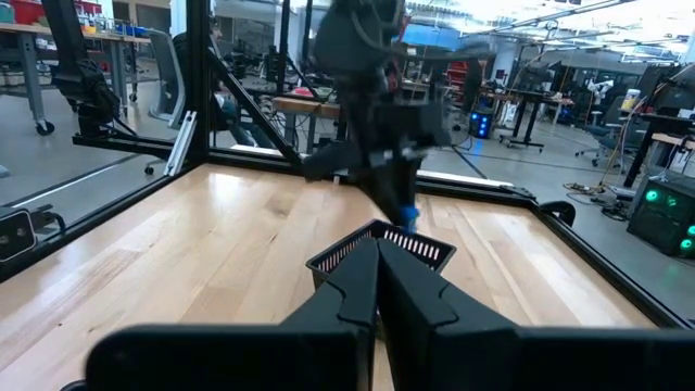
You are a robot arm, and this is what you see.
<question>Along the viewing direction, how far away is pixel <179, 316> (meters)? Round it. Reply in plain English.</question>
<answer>Estimated at 0.3 meters.</answer>
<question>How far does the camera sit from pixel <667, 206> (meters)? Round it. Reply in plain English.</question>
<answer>2.6 meters or so.</answer>
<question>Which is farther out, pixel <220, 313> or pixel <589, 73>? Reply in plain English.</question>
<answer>My answer is pixel <589, 73>.</answer>
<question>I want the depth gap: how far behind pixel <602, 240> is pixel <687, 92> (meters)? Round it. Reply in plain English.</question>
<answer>0.4 meters, approximately.</answer>
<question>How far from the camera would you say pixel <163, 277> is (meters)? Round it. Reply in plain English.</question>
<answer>Estimated at 0.4 meters.</answer>
